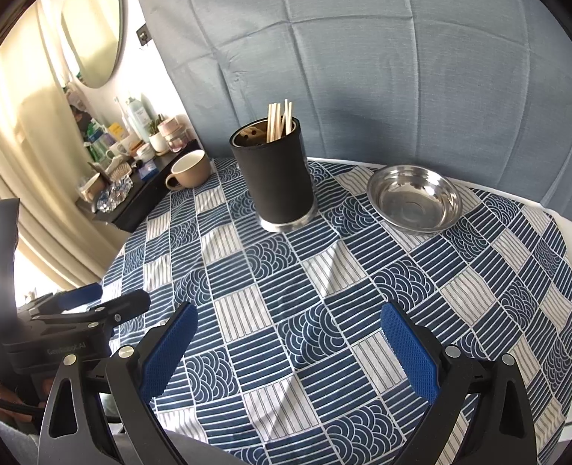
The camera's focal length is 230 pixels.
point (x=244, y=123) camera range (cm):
51.3
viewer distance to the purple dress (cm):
No purple dress in this image.
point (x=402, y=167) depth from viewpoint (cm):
37.5
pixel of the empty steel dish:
(x=415, y=197)
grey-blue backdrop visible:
True.
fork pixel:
Fork not found.
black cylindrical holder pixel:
(x=275, y=176)
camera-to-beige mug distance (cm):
50.8
